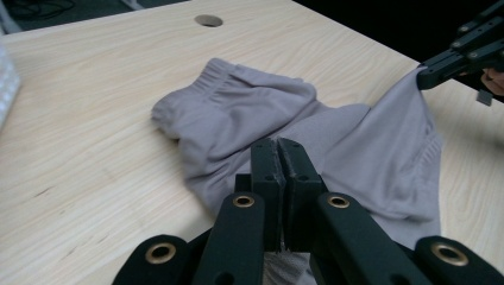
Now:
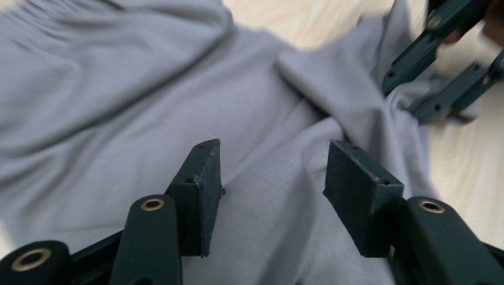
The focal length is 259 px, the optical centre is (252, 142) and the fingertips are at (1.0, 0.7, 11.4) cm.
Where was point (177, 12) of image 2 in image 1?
[284, 88]
